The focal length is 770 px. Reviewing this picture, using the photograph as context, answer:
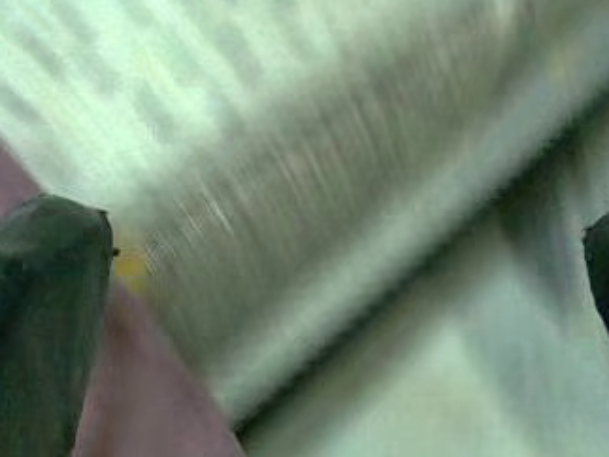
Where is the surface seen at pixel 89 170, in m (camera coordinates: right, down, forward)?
(-0.052, -0.014, 0.183)

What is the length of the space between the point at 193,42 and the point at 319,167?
0.048m

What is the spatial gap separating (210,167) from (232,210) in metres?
0.012

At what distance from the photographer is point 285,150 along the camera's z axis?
20.2 centimetres

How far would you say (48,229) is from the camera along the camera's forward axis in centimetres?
8.6

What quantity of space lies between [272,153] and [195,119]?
0.072ft

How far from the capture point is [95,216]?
0.099 meters

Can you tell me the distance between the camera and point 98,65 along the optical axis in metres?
0.194

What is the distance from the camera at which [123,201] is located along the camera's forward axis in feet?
0.600

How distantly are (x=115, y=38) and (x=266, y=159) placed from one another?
5.1 centimetres

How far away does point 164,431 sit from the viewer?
206 millimetres

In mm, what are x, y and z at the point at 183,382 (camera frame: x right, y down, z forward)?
(-32, 40, 204)

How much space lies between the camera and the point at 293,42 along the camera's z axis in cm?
21.1

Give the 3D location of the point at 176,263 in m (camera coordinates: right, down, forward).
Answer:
(-0.031, 0.008, 0.187)

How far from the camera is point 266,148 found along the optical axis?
0.200 metres

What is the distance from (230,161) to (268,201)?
0.048ft

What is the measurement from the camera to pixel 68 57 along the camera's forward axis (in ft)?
0.634
